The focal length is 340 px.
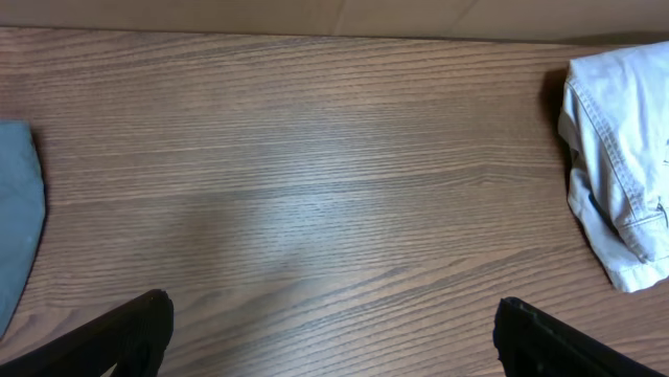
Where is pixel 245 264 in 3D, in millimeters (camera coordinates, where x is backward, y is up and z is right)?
(-323, -71, -87)

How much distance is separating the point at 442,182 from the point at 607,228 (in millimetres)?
200

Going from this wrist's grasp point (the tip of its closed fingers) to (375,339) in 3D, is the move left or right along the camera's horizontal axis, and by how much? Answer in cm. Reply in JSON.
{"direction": "right", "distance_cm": 4.0}

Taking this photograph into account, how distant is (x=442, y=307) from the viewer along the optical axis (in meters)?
0.36

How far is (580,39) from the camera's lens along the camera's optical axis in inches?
17.32

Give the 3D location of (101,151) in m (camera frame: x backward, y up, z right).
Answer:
(-0.309, 0.035, -0.216)

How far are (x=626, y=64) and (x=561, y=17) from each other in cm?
8.8

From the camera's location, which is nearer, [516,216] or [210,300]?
[210,300]

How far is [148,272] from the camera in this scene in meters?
0.30

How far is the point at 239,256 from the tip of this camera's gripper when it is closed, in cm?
24.7

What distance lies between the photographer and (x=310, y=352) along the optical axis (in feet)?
1.07

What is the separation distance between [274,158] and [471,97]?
0.24 m

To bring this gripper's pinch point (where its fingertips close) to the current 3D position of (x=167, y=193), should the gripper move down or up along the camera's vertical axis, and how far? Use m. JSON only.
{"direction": "up", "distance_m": 0.030}

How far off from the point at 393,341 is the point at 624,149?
314 mm

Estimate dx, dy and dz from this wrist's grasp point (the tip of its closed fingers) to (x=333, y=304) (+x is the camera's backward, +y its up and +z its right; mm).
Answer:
(-240, -80, -2)

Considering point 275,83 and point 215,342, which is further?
point 275,83

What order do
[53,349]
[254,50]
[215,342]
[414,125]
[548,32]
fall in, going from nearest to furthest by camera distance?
1. [53,349]
2. [215,342]
3. [254,50]
4. [414,125]
5. [548,32]

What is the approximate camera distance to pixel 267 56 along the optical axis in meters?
0.35

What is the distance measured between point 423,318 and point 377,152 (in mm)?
181

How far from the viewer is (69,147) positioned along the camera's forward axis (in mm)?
304

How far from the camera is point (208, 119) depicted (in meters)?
0.33

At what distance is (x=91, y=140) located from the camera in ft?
1.01

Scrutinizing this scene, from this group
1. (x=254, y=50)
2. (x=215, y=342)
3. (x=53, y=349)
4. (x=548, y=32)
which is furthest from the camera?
(x=548, y=32)

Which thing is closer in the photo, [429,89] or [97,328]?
[97,328]

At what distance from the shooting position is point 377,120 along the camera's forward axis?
1.220ft

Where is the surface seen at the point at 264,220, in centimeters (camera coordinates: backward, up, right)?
(-33.3, -3.0, -7.0)

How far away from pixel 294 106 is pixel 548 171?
12.38 inches
